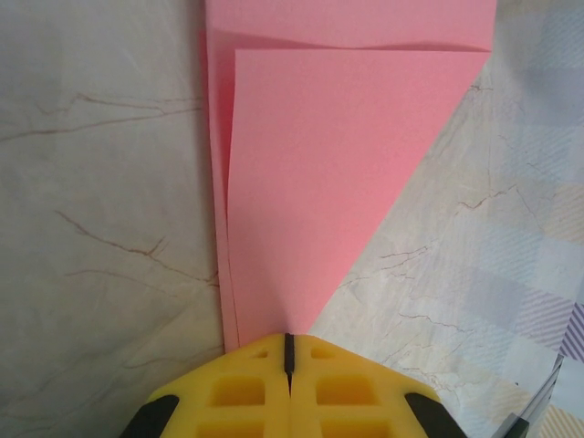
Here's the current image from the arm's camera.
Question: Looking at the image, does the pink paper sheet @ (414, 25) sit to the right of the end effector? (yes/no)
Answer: Yes.

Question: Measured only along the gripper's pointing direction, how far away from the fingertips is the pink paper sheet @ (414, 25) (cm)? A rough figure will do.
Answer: That'd be 4 cm.

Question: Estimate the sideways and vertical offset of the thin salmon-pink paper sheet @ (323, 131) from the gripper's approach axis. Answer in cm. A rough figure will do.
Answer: Move the gripper 1 cm to the right and 6 cm up.

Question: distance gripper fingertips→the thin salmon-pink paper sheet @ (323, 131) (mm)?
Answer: That's about 57 mm.

